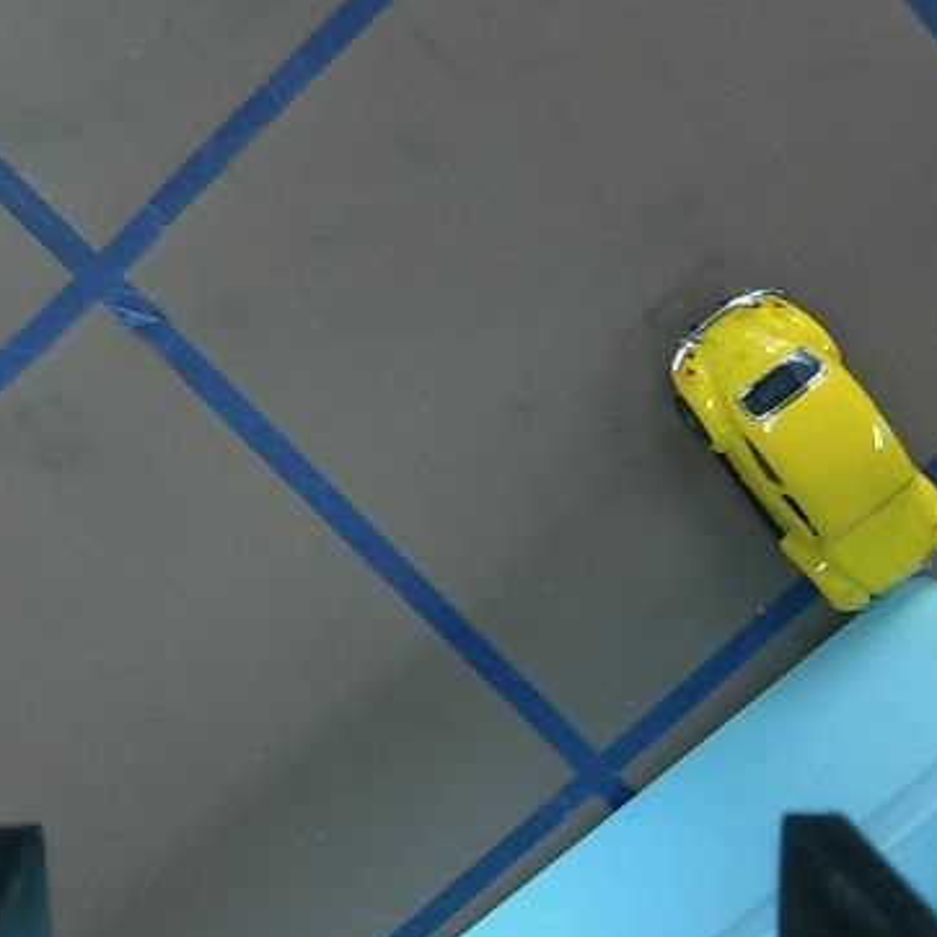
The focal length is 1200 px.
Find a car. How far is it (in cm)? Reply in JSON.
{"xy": [762, 384], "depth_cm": 35.4}
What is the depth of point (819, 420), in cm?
35.1
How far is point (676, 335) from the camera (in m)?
0.380
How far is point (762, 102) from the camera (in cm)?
36.6
